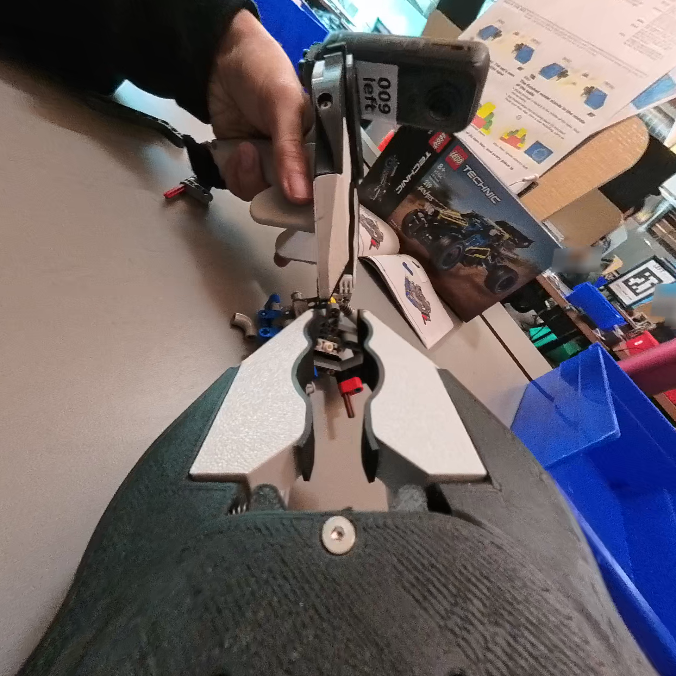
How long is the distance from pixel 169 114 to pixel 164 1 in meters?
0.11

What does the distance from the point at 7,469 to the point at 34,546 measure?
27 millimetres

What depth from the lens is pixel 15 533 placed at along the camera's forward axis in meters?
0.09

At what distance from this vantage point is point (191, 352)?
0.15 m

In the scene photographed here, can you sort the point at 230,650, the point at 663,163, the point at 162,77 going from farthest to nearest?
the point at 663,163 → the point at 162,77 → the point at 230,650

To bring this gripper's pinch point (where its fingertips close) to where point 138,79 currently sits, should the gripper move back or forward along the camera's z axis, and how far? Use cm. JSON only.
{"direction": "forward", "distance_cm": 5.1}

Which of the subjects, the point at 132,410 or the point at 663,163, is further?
the point at 663,163

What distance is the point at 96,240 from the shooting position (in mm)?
157

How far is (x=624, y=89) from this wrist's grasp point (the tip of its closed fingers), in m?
0.56

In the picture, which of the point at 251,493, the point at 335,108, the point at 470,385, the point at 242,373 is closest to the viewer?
the point at 251,493

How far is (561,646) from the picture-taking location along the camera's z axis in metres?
0.04

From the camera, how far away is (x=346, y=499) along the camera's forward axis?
161 mm

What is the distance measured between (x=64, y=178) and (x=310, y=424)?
0.701 feet

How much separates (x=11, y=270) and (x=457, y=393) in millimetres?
192

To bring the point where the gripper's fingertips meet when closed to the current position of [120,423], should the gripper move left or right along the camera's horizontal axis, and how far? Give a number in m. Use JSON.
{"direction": "left", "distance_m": 0.092}

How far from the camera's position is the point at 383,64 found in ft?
0.59

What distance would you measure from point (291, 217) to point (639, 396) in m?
0.49

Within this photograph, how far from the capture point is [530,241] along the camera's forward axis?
13.35 inches

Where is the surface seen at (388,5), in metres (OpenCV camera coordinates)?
(0.677, -4.491, 3.826)

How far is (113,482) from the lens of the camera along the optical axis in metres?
0.11

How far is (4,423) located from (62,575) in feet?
0.18

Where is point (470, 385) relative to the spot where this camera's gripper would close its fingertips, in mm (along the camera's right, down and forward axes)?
(152, 69, 172)

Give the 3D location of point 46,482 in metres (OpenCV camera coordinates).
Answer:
(-0.102, 0.051, 0.099)

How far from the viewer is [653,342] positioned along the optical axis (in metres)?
1.31

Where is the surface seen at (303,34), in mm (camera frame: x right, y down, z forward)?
(-62, -545, 509)

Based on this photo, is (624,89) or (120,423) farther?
(624,89)

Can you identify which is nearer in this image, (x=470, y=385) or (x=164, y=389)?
(x=164, y=389)
